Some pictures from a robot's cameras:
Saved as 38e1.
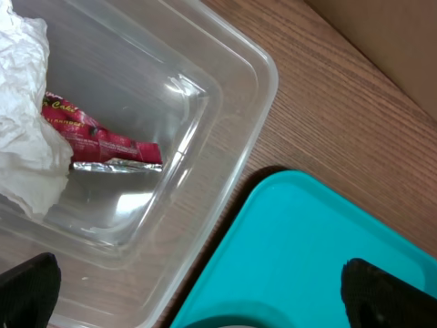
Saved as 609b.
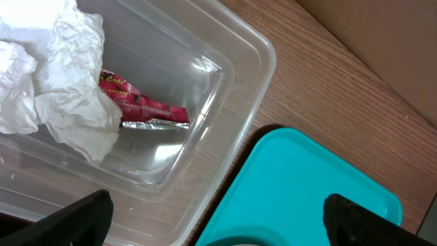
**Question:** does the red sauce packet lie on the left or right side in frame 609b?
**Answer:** left

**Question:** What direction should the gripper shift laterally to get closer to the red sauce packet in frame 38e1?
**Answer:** left

